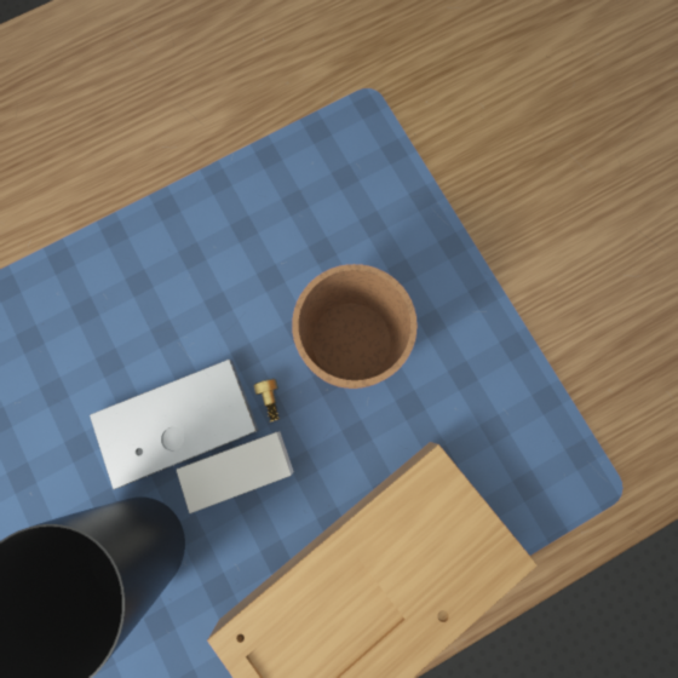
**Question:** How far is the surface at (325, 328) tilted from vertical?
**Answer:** about 90°

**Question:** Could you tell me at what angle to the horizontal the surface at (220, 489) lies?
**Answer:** about 0°

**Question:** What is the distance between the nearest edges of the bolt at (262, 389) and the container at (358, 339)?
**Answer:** about 31 millimeters

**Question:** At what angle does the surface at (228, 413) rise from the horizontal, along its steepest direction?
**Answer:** about 0°

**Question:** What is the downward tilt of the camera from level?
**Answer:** about 81°

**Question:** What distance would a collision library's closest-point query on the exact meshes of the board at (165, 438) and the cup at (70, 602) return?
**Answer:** about 10 millimeters

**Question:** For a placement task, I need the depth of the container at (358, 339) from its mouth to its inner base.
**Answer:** about 77 millimeters

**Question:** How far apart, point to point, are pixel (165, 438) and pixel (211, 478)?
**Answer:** about 51 millimeters

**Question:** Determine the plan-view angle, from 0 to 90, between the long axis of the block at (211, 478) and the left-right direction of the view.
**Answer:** about 20°

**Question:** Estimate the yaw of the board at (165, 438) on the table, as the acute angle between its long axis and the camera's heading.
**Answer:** about 68°

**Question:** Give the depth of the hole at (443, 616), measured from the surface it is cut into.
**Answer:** about 4 millimeters

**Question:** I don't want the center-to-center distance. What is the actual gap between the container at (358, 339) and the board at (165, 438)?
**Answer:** about 59 millimeters

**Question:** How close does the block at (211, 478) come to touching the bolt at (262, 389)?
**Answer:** about 9 millimeters

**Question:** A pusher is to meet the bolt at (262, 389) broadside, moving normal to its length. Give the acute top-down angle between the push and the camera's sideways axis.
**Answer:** about 16°

